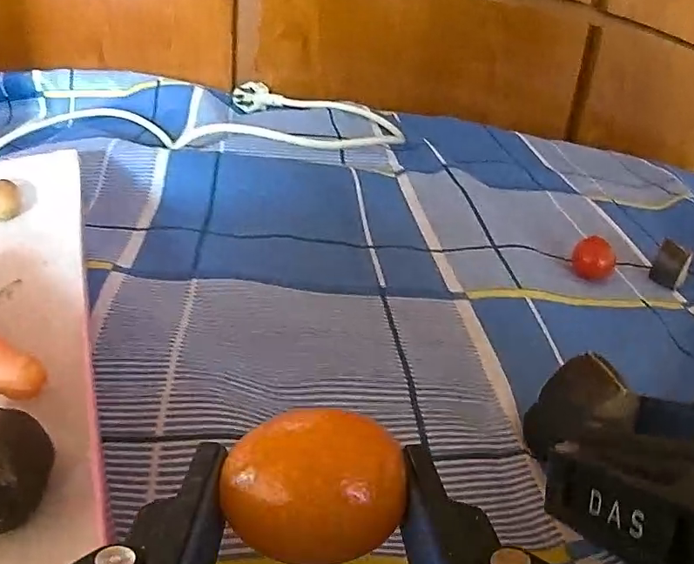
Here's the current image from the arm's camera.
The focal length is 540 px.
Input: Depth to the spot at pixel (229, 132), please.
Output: About 15.1 in.
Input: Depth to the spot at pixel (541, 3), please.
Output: About 20.0 in.
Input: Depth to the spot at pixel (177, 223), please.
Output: About 11.9 in.
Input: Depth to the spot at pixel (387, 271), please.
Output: About 11.4 in.
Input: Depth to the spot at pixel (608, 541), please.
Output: About 3.9 in.
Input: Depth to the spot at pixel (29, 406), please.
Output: About 6.5 in.
